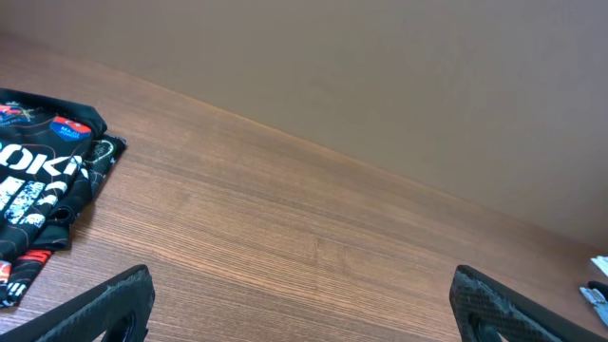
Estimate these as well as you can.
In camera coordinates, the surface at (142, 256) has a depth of 27.3 cm.
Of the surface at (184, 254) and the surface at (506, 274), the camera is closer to the surface at (184, 254).
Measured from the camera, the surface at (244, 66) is 54.7 cm away.
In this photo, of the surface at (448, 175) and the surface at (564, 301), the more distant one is the surface at (448, 175).
